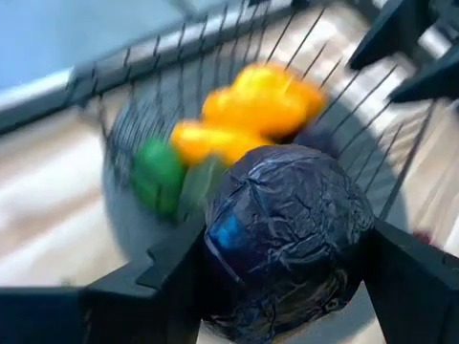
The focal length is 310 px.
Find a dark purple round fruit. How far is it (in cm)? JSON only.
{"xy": [284, 234], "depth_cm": 7.8}
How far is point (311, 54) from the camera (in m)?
0.498
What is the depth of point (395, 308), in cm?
7.9
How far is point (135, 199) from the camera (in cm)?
29.2
